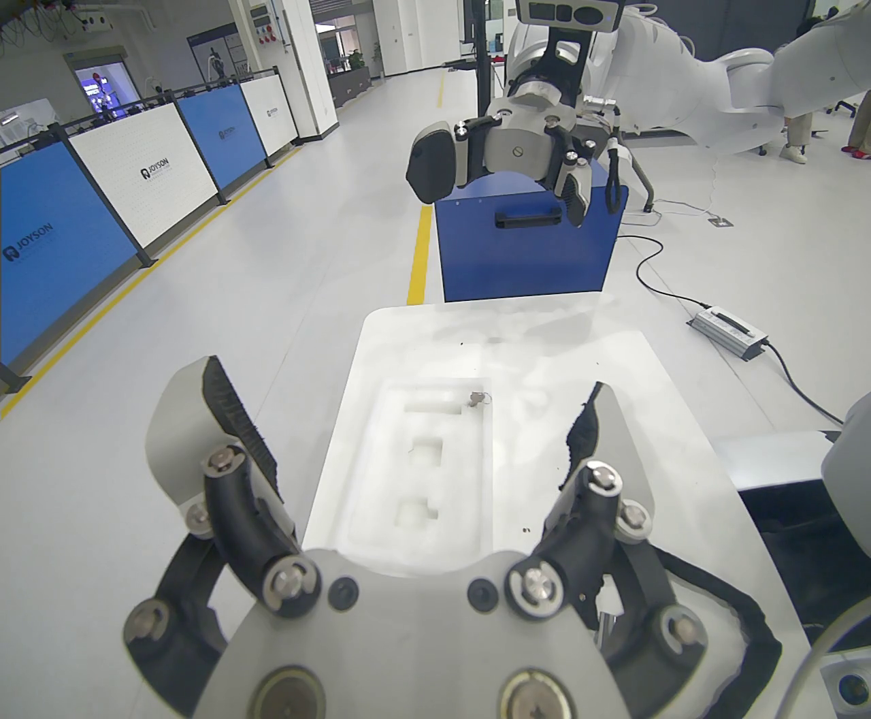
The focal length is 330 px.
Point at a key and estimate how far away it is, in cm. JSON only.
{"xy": [475, 402], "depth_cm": 54.7}
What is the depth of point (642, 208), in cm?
228.1
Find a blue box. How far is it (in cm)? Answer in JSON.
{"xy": [524, 251], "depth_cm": 76.4}
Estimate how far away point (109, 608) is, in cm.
92.4
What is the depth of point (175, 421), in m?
0.08
